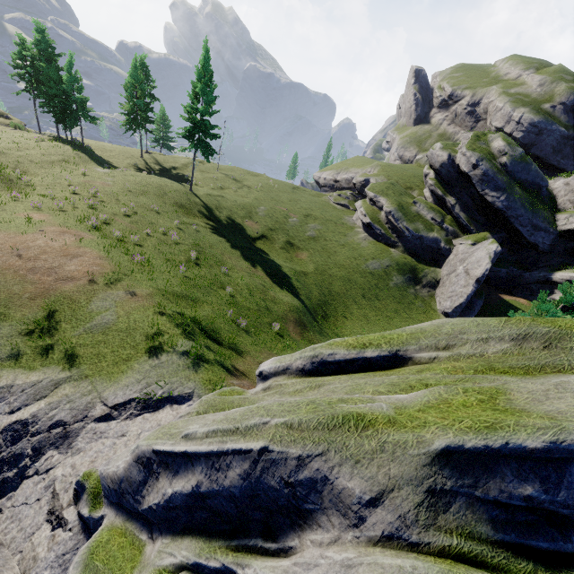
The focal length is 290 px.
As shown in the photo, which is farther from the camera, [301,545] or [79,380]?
[79,380]

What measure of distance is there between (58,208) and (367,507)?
2764cm

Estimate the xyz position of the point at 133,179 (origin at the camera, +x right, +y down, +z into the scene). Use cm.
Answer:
(-1755, -1223, 3275)

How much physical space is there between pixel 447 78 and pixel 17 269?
8242cm

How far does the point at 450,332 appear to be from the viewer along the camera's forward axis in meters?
4.73

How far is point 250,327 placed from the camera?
18.9 m

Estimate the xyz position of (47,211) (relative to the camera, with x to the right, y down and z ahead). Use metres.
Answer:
(-17.55, -5.55, 21.00)

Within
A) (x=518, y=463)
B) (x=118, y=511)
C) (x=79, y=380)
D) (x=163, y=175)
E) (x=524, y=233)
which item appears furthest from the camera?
(x=163, y=175)

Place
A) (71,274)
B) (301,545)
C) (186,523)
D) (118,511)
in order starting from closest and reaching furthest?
(301,545) → (186,523) → (118,511) → (71,274)

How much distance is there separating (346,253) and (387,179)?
64.9 feet

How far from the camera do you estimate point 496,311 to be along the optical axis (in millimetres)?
31422

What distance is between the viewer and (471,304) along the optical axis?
31094 millimetres

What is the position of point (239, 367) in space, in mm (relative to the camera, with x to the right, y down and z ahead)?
(-2292, 3835, 13711)

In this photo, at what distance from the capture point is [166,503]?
15.9ft

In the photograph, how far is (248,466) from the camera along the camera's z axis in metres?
3.95

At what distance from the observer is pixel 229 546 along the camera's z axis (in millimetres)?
4184

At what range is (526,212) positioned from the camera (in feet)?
104

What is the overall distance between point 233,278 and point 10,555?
61.0ft

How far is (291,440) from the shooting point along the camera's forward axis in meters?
3.71

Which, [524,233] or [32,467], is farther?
[524,233]

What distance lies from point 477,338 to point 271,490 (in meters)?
3.76

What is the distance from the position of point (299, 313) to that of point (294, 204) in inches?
986

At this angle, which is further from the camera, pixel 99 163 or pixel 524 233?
pixel 99 163
